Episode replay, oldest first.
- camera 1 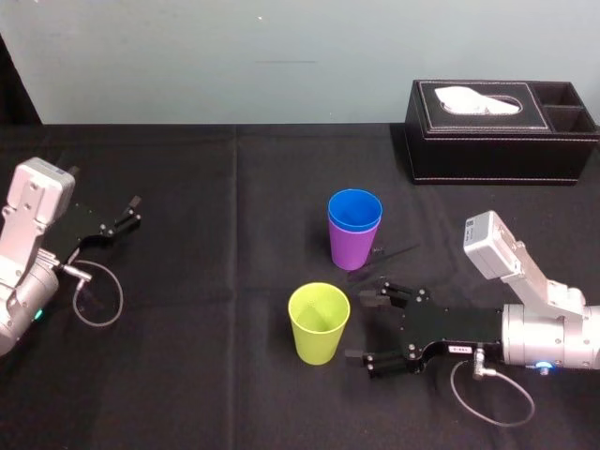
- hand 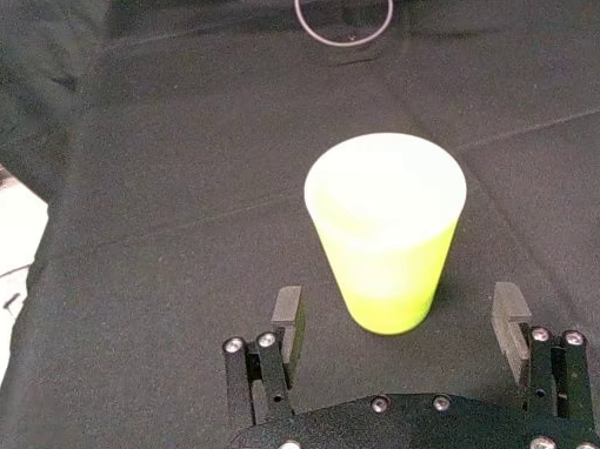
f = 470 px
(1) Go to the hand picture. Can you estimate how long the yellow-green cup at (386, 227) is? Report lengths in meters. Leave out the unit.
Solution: 0.08
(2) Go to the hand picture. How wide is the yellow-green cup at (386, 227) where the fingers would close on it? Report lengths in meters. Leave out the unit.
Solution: 0.06
